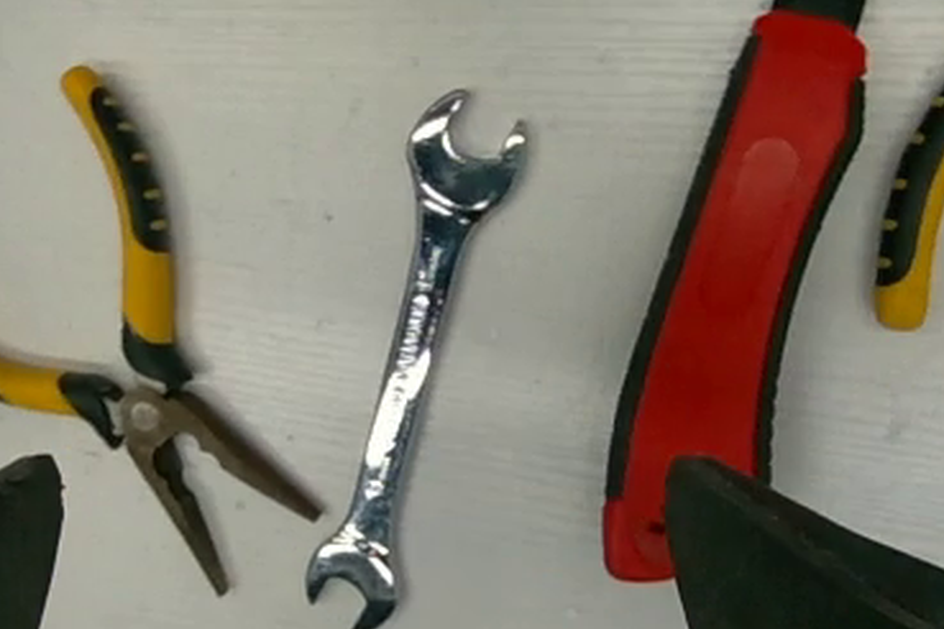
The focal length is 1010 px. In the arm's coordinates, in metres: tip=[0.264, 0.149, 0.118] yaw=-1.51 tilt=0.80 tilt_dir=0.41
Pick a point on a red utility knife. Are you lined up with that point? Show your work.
Red utility knife: pixel (697, 397)
Spot straight below the gripper: (524, 365)
Gap right in the picture ~ 0.046 m
Gap up in the picture ~ -0.004 m
Picture right, in the arm's axes = (cos(yaw), sin(yaw)) = (cos(-1.51), sin(-1.51)) = (0.061, -0.998)
Picture up, in the arm's axes = (-sin(yaw), cos(yaw)) = (0.998, 0.061)
Move = gap right * picture right + gap up * picture up = 0.046 * (0.061, -0.998) + (-0.004) * (0.998, 0.061) = (-0.001, -0.046) m
Goal = tip + move = (0.264, 0.149) + (-0.001, -0.046) = (0.263, 0.103) m
Length of the move = sqrt((-0.001)**2 + (-0.046)**2) = 0.046 m
Lined up (within 0.02 m)? 0.046 >= 0.02, so no
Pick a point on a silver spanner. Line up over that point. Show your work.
Silver spanner: pixel (456, 187)
Spot straight below the gripper: (524, 365)
Gap right in the picture ~ -0.017 m
Gap up in the picture ~ 0.048 m
Picture right, in the arm's axes = (cos(yaw), sin(yaw)) = (cos(-1.51), sin(-1.51)) = (0.061, -0.998)
Picture up, in the arm's axes = (-sin(yaw), cos(yaw)) = (0.998, 0.061)
Move = gap right * picture right + gap up * picture up = -0.017 * (0.061, -0.998) + 0.048 * (0.998, 0.061) = (0.047, 0.020) m
Goal = tip + move = (0.264, 0.149) + (0.047, 0.020) = (0.311, 0.169) m
Length of the move = sqrt(0.047**2 + 0.020**2) = 0.051 m
Lined up to begin with (within 0.02 m)? 0.051 >= 0.02, so no
